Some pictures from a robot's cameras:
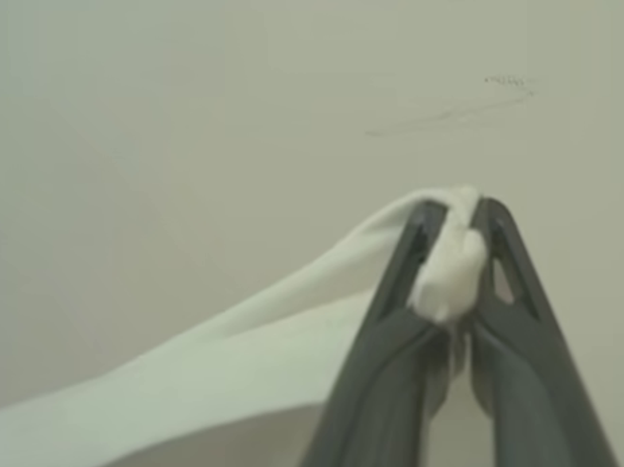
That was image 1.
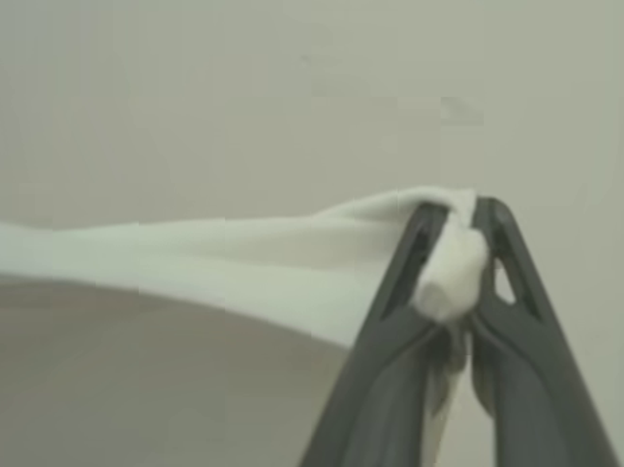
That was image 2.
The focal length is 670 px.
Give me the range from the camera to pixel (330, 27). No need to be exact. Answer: 36 centimetres.
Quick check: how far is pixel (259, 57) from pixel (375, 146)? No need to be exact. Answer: About 8 centimetres.
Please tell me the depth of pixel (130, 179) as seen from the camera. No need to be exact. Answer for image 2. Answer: About 36 centimetres from the camera.
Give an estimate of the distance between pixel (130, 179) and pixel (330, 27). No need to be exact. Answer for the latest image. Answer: Straight line: 13 centimetres.
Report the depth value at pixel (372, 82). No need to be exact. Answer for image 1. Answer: Roughly 37 centimetres from the viewpoint.
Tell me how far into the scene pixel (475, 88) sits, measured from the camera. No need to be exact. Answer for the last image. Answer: Roughly 35 centimetres.
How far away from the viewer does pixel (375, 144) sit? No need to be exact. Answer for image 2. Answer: Its depth is about 35 centimetres.
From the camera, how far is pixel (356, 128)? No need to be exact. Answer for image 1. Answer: 37 centimetres.
